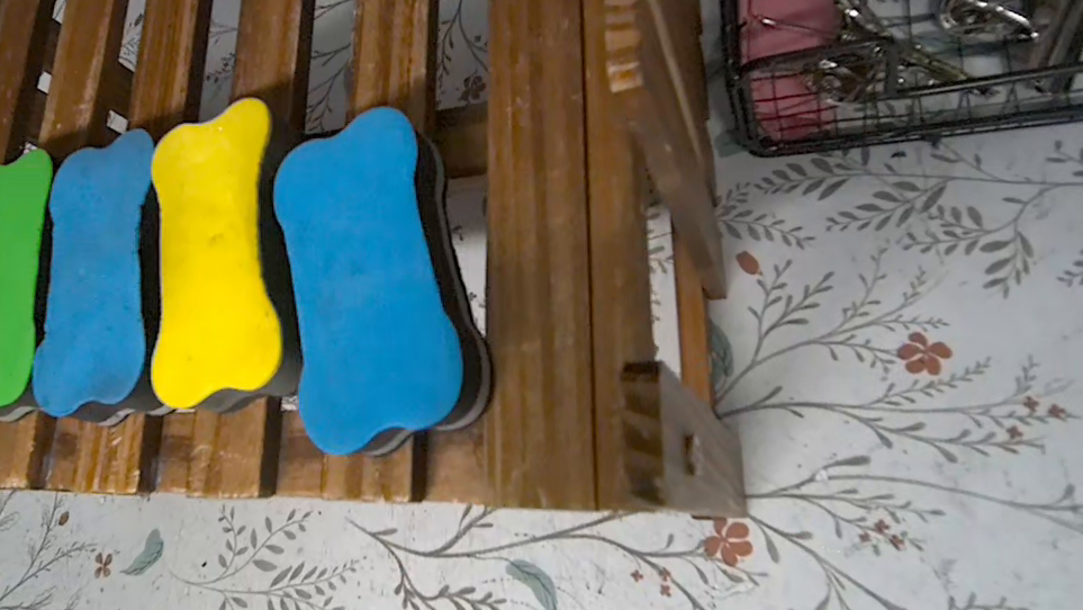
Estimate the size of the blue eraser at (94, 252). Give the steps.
Actual size ≈ 7.3 cm
Edge pixels: (94, 147), (94, 418)
Size in pixels = 418 − 147 = 271 px
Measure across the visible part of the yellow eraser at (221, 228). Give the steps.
Actual size ≈ 6.9 cm
Edge pixels: (221, 114), (221, 393)
Size in pixels = 393 − 114 = 279 px
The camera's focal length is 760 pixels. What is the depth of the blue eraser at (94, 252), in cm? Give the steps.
Distance from the camera = focal length × actual size / size in pixels = 760 × 7.3 / 271 = 20.5 cm
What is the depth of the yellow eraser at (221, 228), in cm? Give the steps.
Distance from the camera = focal length × actual size / size in pixels = 760 × 6.9 / 279 = 18.8 cm
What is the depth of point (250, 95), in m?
0.228
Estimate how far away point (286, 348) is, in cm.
17.4
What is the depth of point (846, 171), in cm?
29.5
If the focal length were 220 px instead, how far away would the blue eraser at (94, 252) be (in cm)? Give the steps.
Distance from the camera = focal length × actual size / size in pixels = 220 × 7.3 / 271 = 5.9 cm
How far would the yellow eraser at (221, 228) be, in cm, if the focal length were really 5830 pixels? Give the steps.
Distance from the camera = focal length × actual size / size in pixels = 5830 × 6.9 / 279 = 144.2 cm
